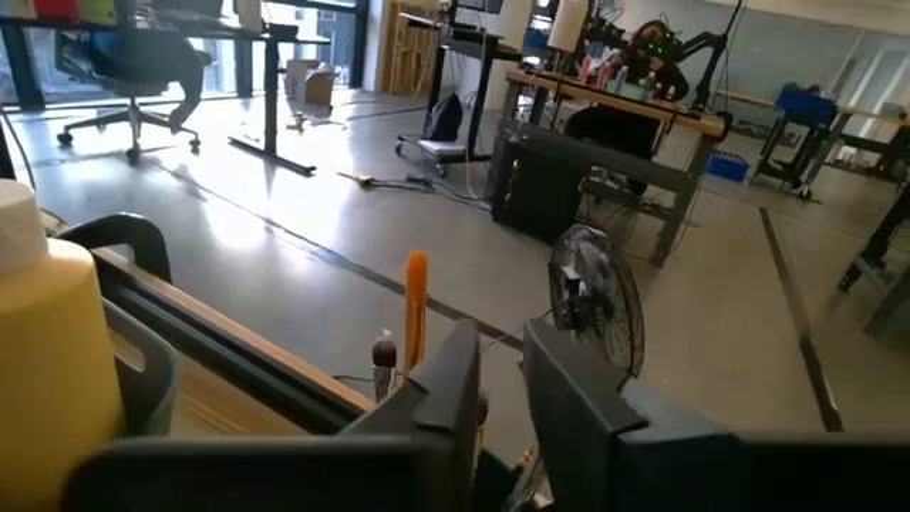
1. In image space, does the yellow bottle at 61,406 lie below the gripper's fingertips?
Yes.
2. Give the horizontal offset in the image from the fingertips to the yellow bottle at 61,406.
Roughly 0.160 metres left for the yellow bottle at 61,406.
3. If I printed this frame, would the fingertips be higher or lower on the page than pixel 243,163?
The fingertips are lower in the frame.
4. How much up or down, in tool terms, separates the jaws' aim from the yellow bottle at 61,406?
Looks like 0.056 metres down.
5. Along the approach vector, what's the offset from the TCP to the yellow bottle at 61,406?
That'd be 0.043 metres.
